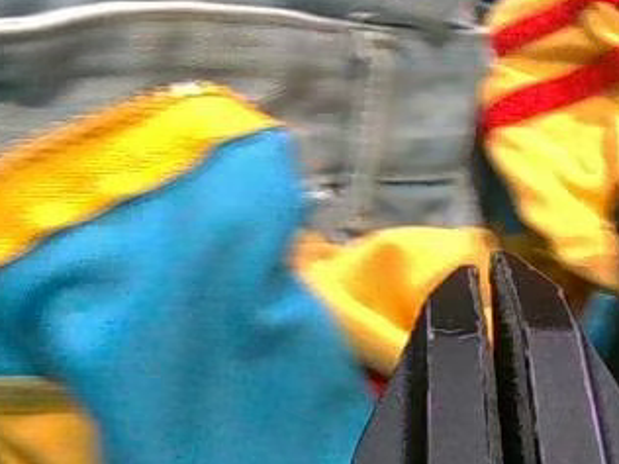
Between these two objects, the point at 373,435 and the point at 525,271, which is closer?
the point at 373,435

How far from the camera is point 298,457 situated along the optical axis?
14.5 cm

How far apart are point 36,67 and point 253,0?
5.3 cm

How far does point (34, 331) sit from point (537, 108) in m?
0.165

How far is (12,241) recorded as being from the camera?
0.148 metres

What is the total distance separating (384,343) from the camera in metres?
0.152

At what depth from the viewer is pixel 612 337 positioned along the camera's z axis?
6.06 inches

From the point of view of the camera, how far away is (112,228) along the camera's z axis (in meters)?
0.144

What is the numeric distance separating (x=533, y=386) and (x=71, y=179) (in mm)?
101

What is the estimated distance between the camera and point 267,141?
0.494ft

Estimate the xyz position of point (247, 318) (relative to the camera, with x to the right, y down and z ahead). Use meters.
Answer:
(-0.011, 0.015, 0.142)

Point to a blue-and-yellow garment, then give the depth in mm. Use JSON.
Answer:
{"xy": [147, 308], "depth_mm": 141}

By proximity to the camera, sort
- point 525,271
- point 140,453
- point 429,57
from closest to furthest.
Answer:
point 525,271, point 140,453, point 429,57

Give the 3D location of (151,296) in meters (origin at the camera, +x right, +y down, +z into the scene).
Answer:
(-0.027, 0.011, 0.141)

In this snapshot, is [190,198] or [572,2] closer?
[190,198]

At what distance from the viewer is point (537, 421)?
7.5 cm

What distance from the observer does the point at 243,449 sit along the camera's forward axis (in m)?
0.143

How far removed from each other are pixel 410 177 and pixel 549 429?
15.2 cm
